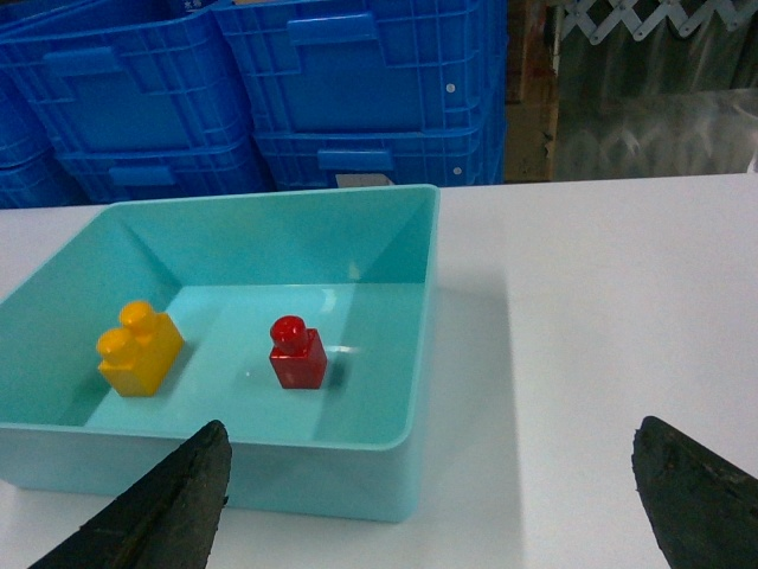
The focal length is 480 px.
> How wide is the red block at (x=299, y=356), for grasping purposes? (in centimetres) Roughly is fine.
4
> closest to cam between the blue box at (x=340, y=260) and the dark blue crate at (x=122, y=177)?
blue box
